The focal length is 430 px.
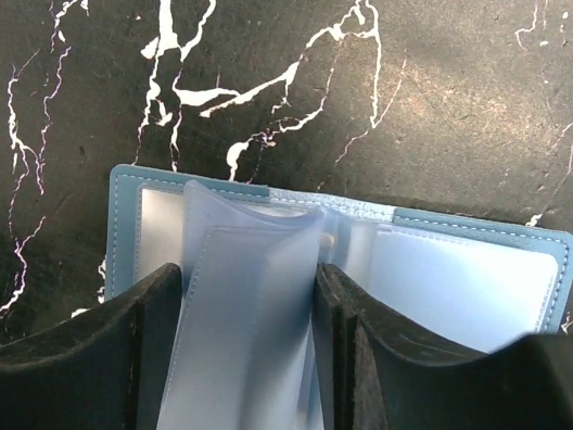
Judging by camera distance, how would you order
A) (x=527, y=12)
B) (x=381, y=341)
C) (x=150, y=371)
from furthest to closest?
1. (x=527, y=12)
2. (x=150, y=371)
3. (x=381, y=341)

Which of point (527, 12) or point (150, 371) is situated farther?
point (527, 12)

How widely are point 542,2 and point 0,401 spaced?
0.163 m

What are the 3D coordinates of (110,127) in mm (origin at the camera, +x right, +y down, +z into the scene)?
(-63, -31, 149)

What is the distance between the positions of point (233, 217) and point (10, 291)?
0.335ft

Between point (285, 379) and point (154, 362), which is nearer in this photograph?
point (154, 362)

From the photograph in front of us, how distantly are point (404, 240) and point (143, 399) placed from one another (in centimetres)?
9.5

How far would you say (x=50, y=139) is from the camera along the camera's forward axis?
0.152m

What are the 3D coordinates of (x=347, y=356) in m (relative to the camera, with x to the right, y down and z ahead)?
(0.013, 0.029, 0.088)

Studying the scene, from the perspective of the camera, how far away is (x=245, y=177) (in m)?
0.149

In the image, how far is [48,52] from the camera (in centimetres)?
14.5

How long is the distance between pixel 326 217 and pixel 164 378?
0.072m

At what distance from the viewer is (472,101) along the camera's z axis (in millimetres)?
139

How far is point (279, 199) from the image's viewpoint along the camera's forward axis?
149mm

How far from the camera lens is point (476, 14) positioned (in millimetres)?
134

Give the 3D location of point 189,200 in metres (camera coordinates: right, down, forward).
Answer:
(-0.034, -0.005, 0.147)

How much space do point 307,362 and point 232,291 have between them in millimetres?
44

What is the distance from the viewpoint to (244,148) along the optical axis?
0.147 metres

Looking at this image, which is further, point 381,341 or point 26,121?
point 26,121

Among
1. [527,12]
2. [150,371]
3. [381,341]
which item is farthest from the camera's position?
[527,12]

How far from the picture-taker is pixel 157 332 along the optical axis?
4.14 inches

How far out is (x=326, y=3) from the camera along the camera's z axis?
13.6 cm

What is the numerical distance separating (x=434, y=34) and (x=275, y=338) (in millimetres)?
109
